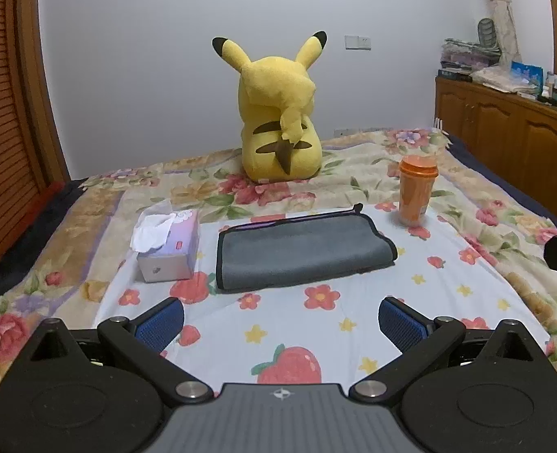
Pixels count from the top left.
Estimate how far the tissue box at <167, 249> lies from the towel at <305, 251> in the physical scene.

about 23.2cm

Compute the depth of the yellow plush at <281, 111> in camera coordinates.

about 75.8cm

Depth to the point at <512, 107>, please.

about 110.0cm

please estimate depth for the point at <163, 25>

about 135.0cm

